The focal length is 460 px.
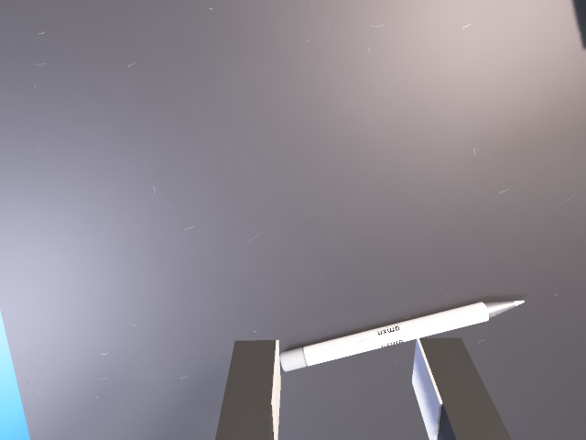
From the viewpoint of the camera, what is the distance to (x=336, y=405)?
0.810ft

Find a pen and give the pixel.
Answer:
(393, 334)

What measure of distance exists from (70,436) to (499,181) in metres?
0.259

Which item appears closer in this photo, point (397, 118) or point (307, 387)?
point (397, 118)

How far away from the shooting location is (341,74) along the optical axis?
21.9 cm

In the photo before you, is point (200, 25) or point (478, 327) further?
point (478, 327)

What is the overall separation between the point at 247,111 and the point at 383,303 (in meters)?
0.119

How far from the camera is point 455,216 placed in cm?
23.2

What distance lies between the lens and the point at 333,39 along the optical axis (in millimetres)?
216

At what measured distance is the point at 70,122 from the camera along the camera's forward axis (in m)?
0.219

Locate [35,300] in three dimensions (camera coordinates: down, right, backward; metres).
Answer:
(0.040, -0.130, -0.232)

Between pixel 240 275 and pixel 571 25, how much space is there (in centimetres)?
20.0

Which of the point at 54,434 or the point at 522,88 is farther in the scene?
the point at 54,434

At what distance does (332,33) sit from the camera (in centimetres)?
21.6

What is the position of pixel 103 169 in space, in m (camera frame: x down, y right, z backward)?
(-0.025, -0.091, -0.223)

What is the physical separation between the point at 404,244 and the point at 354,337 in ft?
0.176

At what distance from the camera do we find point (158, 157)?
0.223 meters

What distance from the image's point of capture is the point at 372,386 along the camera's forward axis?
24.6 cm
